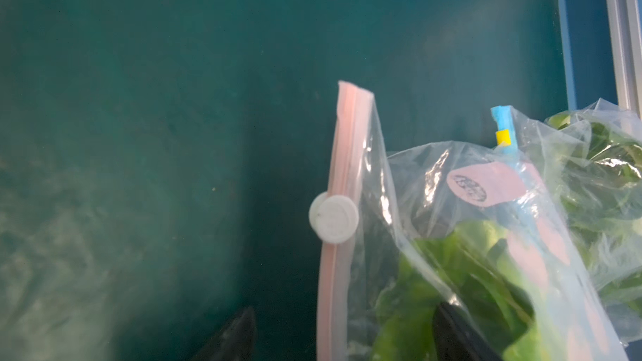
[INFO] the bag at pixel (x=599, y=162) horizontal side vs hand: Right.
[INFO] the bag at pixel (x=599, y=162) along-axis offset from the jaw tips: 6.7 inches.
